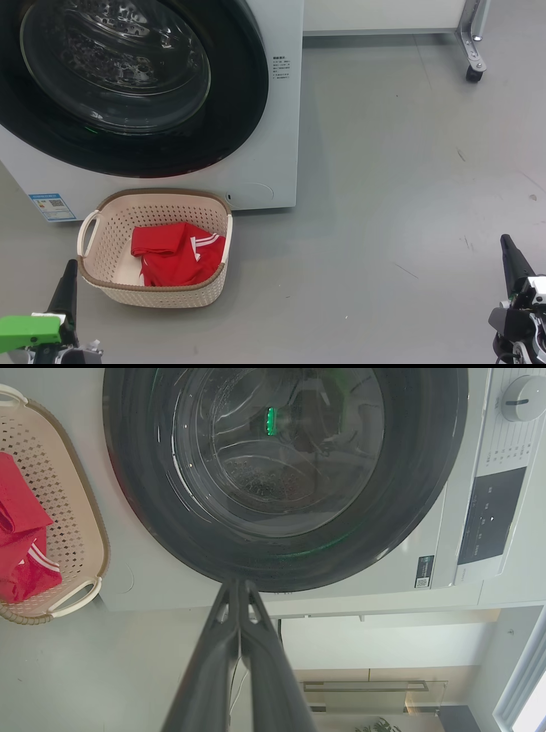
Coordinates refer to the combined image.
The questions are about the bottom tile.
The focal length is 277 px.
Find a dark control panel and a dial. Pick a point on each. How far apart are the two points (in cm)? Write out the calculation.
Dark control panel: pixel (489, 516), depth ≈ 42.6 cm
Dial: pixel (525, 390), depth ≈ 32.5 cm
Offset in the image plane ≈ 15.1 cm
Depth offset = 42.6 - 32.5 = 10.1 cm
Total distance = sqrt(offset in the image plane^2 + depth offset^2) = sqrt(15.1^2 + 10.1^2) = 18.2 cm
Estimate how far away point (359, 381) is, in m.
0.365
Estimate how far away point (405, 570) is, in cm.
47.8
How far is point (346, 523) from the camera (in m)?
0.426
